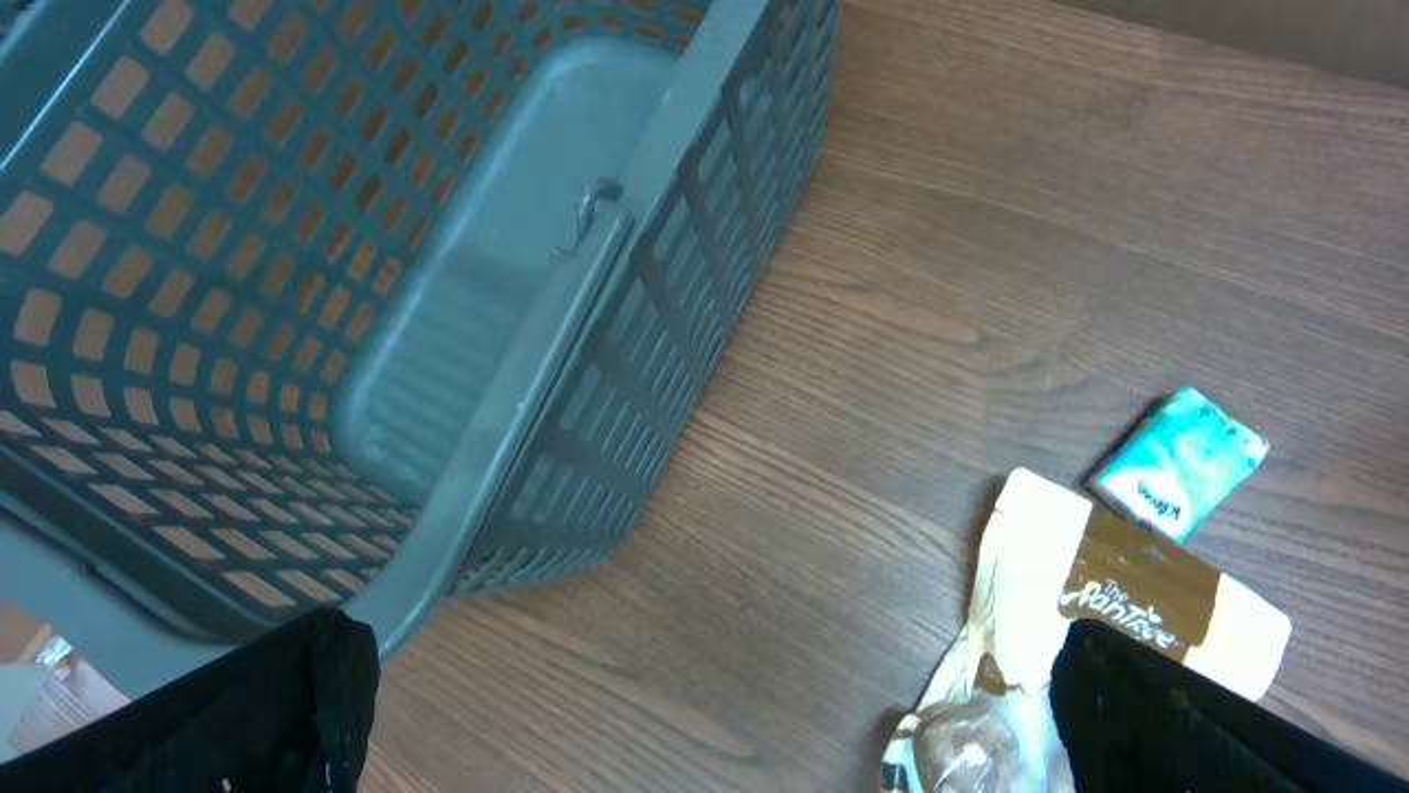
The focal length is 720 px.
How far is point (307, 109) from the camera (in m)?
0.397
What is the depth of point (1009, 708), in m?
0.364
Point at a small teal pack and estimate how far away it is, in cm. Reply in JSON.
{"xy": [1192, 452], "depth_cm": 37.7}
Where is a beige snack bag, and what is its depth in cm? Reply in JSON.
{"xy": [1073, 565], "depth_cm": 35.8}
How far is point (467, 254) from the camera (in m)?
0.508
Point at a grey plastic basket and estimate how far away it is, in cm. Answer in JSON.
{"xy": [392, 221], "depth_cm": 47.2}
